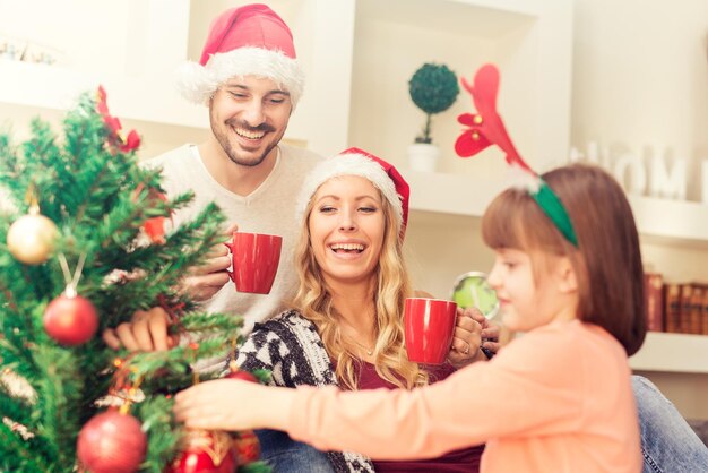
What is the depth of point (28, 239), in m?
0.908
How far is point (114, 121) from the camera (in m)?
1.075
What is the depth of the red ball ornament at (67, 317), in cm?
88.2
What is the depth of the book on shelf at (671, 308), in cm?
330.7
